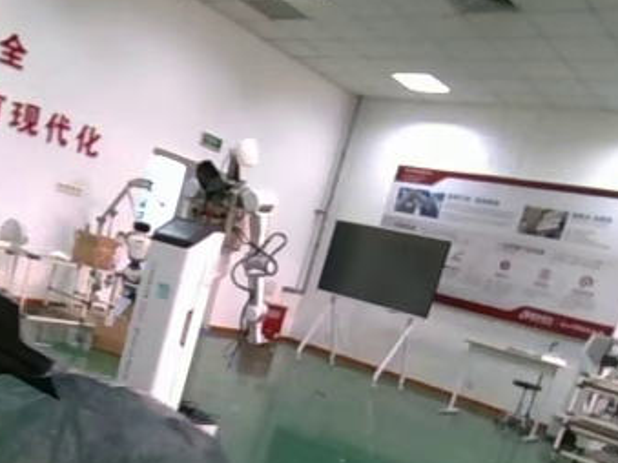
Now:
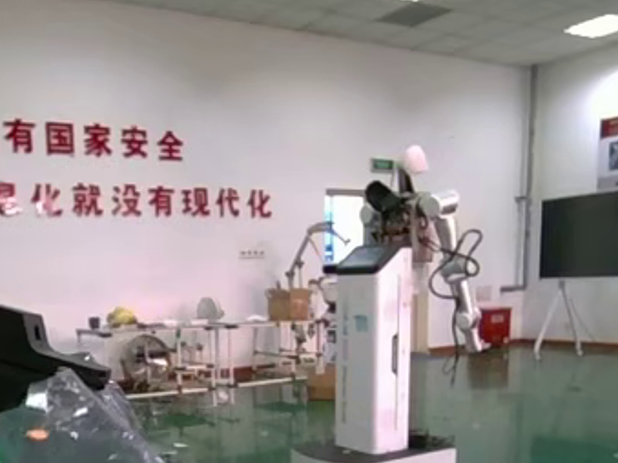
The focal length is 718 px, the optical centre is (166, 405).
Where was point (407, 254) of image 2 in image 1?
[219, 238]
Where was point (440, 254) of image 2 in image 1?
[247, 247]
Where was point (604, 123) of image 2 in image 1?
[400, 168]
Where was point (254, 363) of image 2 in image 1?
[46, 298]
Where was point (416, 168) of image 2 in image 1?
[247, 161]
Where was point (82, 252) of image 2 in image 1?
out of view
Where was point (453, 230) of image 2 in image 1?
[263, 228]
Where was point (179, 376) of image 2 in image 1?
out of view
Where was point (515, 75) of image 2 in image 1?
[343, 99]
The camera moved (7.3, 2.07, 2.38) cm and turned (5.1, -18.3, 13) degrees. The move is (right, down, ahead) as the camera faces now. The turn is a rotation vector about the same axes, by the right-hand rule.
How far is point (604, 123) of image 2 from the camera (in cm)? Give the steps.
In image 1: (400, 168)
Lens distortion: too large to triangulate
Depth by eye ≈ 685.8 cm
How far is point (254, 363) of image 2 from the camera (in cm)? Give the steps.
In image 1: (46, 298)
Lens distortion: small
With the camera's turn undone = (46, 298) rotated by (-5.1, 18.3, -13) degrees = (262, 366)
Disparity in x = 262 - 254 = 8 px, too small to triangulate
Depth by eye ≈ 658.1 cm
